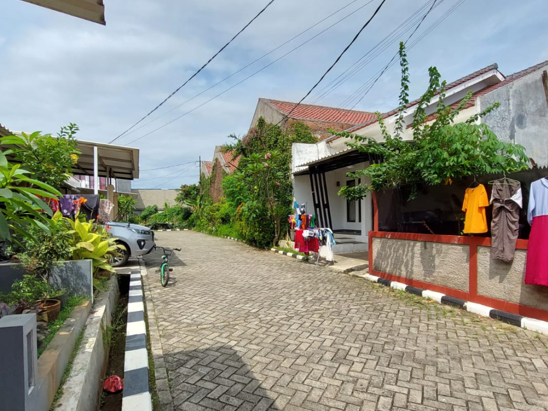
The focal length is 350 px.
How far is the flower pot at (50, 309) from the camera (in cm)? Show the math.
Edges: (49, 299), (49, 322)
Physical span ~ 23.9 cm
Span in pixels = 322 - 299 = 23 px
Depth = focal length * physical span / span in pixels = 350 * 23.9 / 23 = 363.7 cm
